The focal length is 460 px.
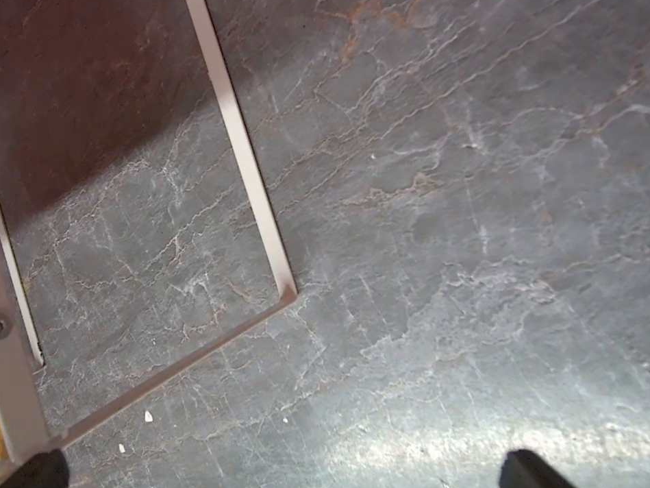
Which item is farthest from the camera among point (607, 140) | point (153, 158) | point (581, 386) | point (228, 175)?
point (153, 158)

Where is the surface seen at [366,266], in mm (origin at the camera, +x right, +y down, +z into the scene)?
(20, 10, 246)

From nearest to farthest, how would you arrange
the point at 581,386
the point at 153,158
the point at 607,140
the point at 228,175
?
the point at 607,140, the point at 581,386, the point at 228,175, the point at 153,158

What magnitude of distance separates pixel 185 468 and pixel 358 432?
0.488 feet

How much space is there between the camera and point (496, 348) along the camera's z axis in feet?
0.737

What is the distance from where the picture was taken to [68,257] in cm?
35.8

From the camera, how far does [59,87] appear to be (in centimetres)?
33.0

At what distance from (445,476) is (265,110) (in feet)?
0.664

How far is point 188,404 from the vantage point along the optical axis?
1.059ft

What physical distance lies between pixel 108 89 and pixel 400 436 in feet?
0.916

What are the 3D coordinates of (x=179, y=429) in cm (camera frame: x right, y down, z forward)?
(-10.7, 12.5, 33.2)

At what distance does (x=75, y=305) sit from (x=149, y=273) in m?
0.098

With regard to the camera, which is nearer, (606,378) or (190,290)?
(606,378)

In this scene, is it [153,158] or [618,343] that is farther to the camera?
[153,158]

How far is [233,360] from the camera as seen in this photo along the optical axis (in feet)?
0.976

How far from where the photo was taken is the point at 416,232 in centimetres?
23.1

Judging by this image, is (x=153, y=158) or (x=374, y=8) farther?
(x=153, y=158)

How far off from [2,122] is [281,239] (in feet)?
0.964

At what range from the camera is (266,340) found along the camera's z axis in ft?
0.928

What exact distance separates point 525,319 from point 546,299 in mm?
12

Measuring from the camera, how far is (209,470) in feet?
1.062

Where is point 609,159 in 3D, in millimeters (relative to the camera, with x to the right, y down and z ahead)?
(110, -31, 192)

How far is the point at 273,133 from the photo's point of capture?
0.256 meters
